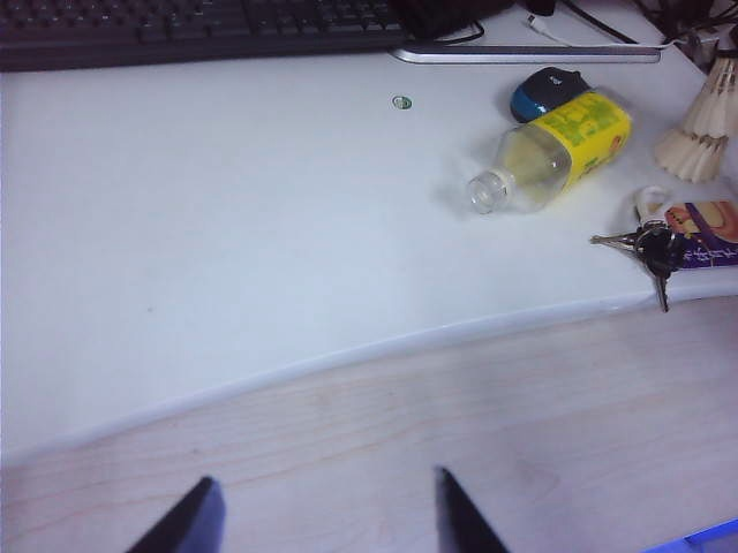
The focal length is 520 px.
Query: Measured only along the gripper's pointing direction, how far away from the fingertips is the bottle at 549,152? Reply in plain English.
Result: The bottle at 549,152 lies ahead of the gripper tips, along the gripper axis, by 12.8 inches.
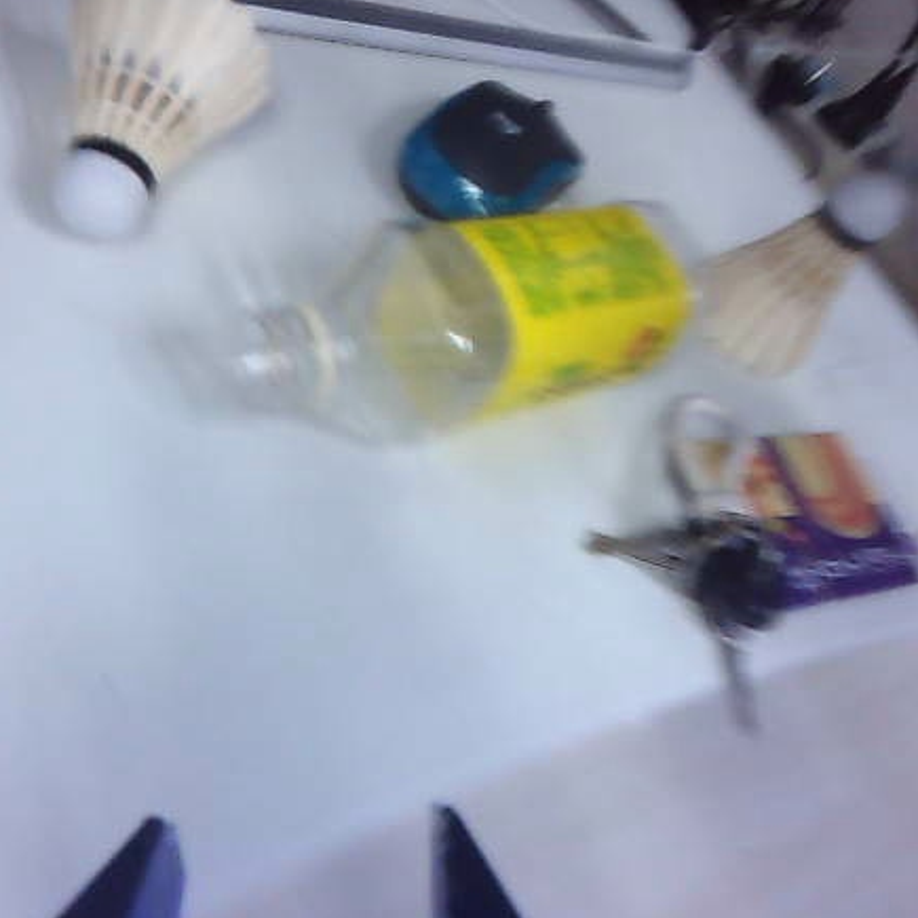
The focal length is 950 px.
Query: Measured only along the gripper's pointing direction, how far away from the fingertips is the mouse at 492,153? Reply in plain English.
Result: The mouse at 492,153 lies ahead of the gripper tips, along the gripper axis, by 11.9 inches.
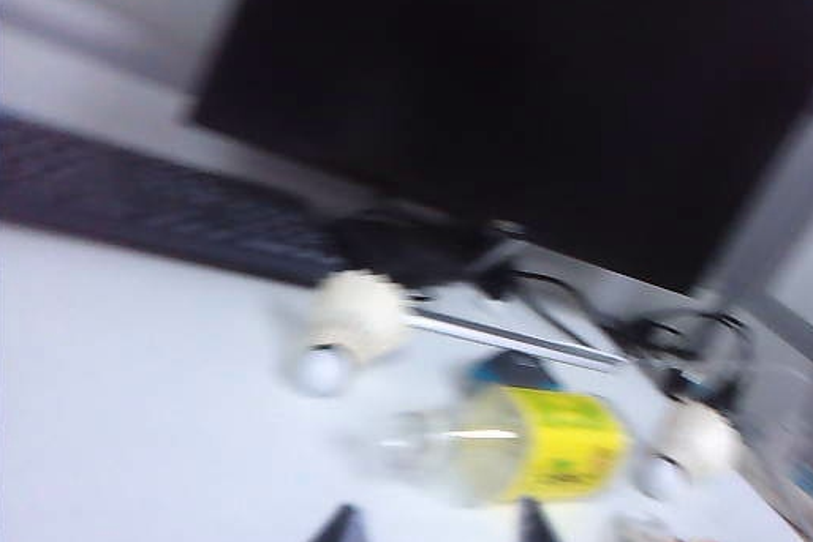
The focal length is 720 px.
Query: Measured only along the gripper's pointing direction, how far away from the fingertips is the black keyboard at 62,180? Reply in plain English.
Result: The black keyboard at 62,180 lies ahead of the gripper tips, along the gripper axis, by 13.2 inches.
